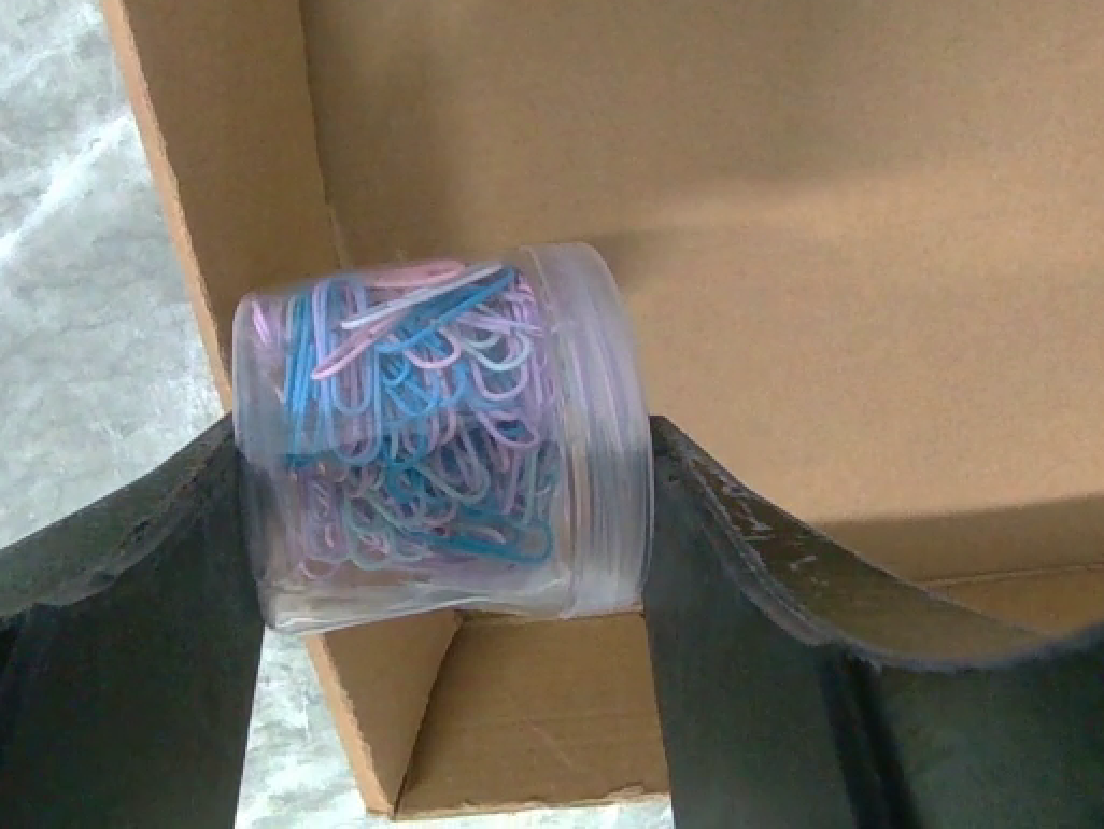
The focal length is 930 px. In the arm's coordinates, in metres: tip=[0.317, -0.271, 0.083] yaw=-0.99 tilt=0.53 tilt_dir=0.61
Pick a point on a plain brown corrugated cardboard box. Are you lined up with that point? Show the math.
Plain brown corrugated cardboard box: at (941, 69)
Going straight down, the gripper lands at: (467, 427)
Error right in the image ≈ 0.093 m
Error up in the image ≈ 0.052 m
Image right, in the arm's axes = (cos(yaw), sin(yaw)) = (cos(-0.99), sin(-0.99)) = (0.549, -0.836)
Image up, in the arm's axes = (-sin(yaw), cos(yaw)) = (0.836, 0.549)
Move = error right × image right + error up × image up = 0.093 × (0.549, -0.836) + 0.052 × (0.836, 0.549) = (0.095, -0.049) m
Target = tip + move = (0.317, -0.271) + (0.095, -0.049) = (0.412, -0.320) m
Length of the move = √(0.095² + (-0.049)²) = 0.107 m
Lined up (within 0.02 m)? 0.107 ≥ 0.02, so no
